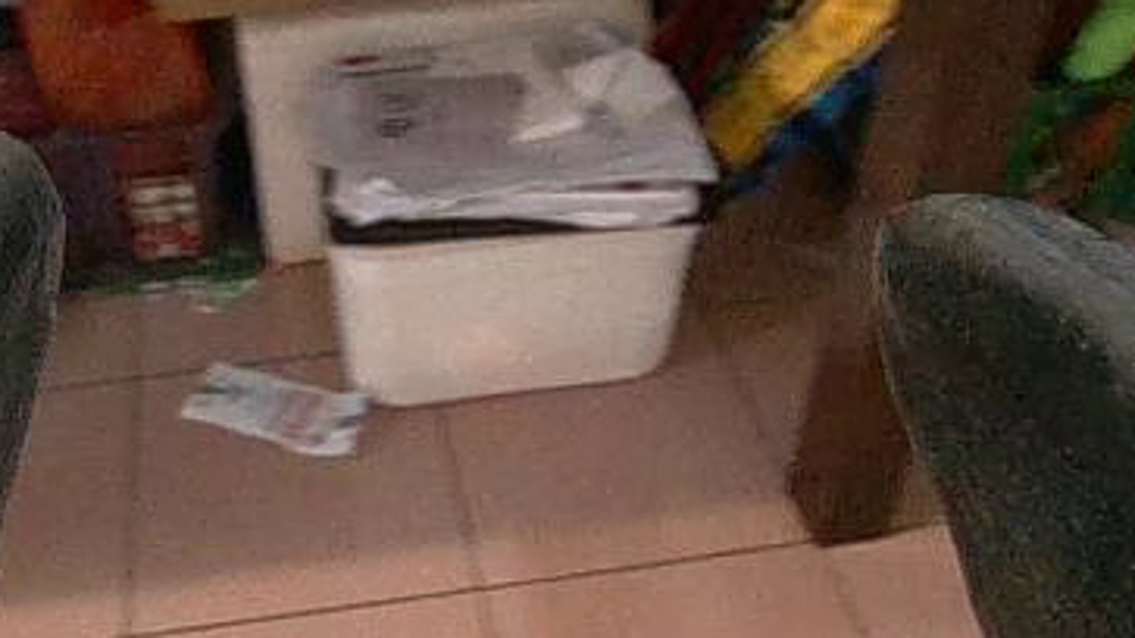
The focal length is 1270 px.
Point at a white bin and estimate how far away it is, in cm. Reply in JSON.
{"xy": [461, 317], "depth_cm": 105.5}
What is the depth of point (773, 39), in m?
1.119
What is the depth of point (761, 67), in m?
1.138
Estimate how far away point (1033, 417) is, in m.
0.081
